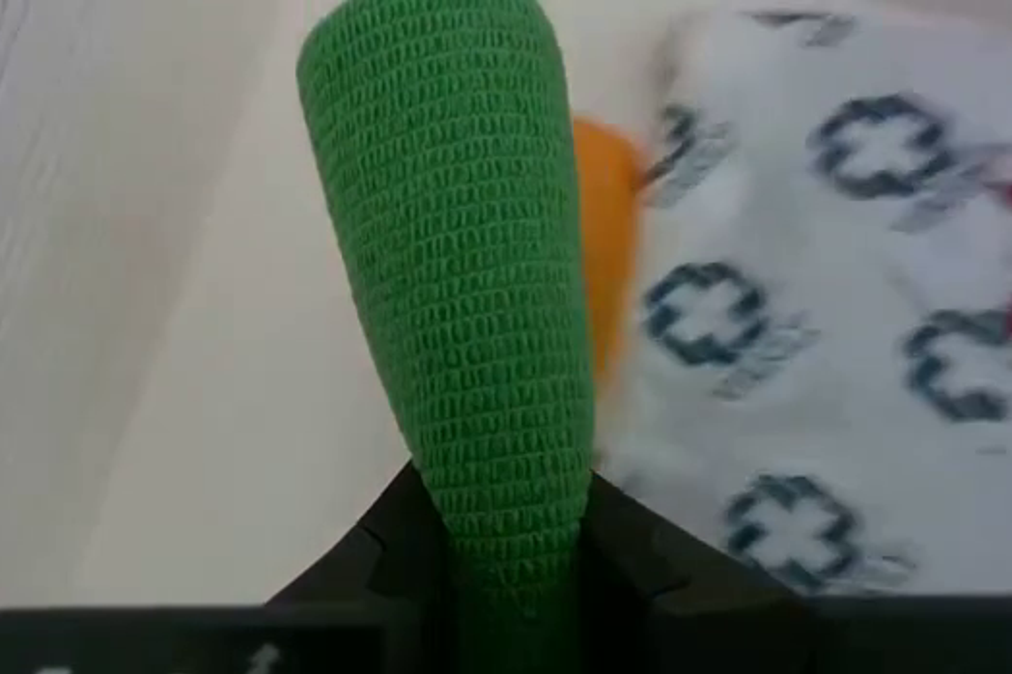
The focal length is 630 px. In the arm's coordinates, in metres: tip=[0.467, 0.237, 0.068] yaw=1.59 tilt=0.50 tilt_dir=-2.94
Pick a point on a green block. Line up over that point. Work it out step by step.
Green block: pixel (458, 290)
Where the gripper would land: (481, 462)
Error right in the image ~ -0.002 m
Error up in the image ~ 0.021 m
Image right, in the arm's axes = (cos(yaw), sin(yaw)) = (cos(1.59), sin(1.59)) = (-0.019, 1.000)
Image up, in the arm's axes = (-sin(yaw), cos(yaw)) = (-1.000, -0.019)
Move = error right * image right + error up * image up = -0.002 * (-0.019, 1.000) + 0.021 * (-1.000, -0.019) = (-0.021, -0.002) m
Target = tip + move = (0.467, 0.237) + (-0.021, -0.002) = (0.446, 0.235) m
Length of the move = sqrt((-0.021)**2 + (-0.002)**2) = 0.021 m
Lined up already (within 0.02 m)? 0.021 >= 0.02, so no
